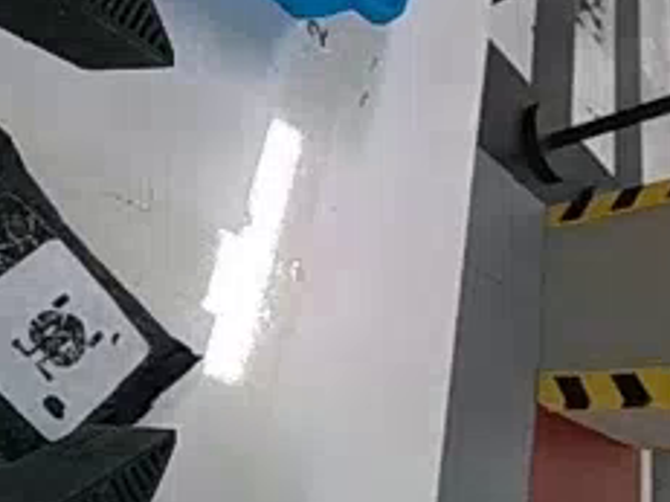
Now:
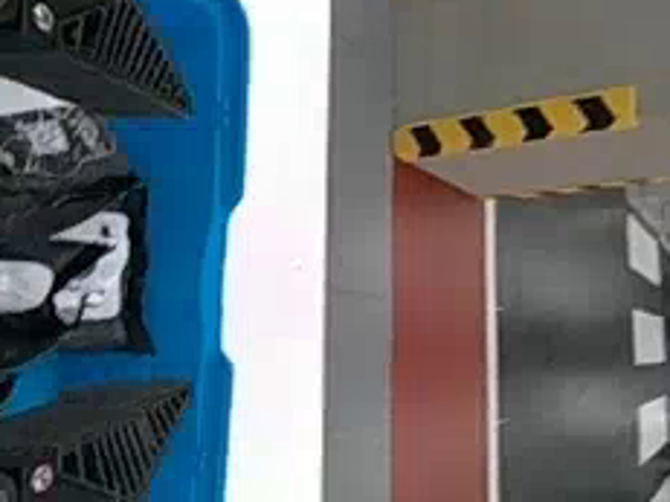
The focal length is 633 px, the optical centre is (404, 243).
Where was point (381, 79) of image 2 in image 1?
[527, 322]
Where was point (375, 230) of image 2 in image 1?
[510, 491]
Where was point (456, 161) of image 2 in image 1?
[608, 416]
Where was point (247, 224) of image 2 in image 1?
out of view
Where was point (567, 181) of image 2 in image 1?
out of view
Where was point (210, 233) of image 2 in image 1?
out of view
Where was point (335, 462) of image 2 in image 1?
out of view
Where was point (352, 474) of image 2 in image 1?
out of view
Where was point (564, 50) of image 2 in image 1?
out of view
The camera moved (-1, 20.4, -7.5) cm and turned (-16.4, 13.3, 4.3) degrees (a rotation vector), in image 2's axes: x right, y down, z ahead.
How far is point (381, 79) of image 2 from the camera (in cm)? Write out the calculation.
Same point in image 1: (527, 322)
Lens distortion: small
Without the rotation = (527, 322) rotated by (16.4, -13.3, -4.3) degrees = (377, 135)
Shift in y = 135 - 79 = 56 px
Pixels from centre = 135 - 243 = -108 px
Depth = (focal length * move down - pixels from centre * move ahead) / shift = (633 * 20.4 - (-108) * (-7.5)) / 56 = (12913.2 - 810) / 56 = 12103.2 / 56 = 216.1 cm
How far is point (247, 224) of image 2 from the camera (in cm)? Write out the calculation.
Same point in image 1: out of view, so can't triangulate
Depth by eye: about 44.5 cm
